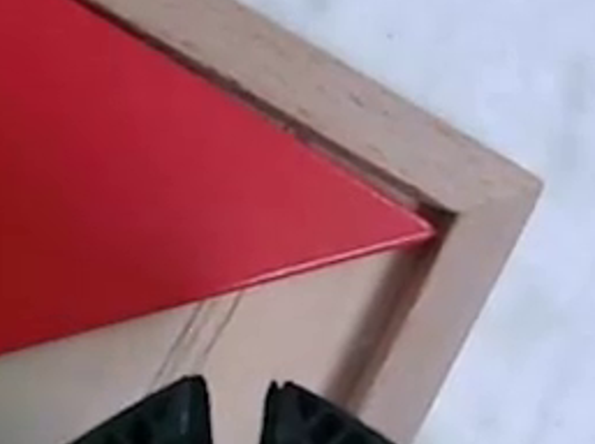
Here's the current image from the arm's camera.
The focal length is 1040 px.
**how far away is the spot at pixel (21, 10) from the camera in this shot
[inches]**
5.7in, roughly.

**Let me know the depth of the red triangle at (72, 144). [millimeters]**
The depth is 146mm.

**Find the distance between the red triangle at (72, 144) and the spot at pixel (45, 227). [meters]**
I'd say 0.012m.

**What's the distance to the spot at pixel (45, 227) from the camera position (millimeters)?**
It's 146mm away.

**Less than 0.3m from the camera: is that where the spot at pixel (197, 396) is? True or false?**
true

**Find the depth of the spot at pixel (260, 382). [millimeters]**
Around 155mm.

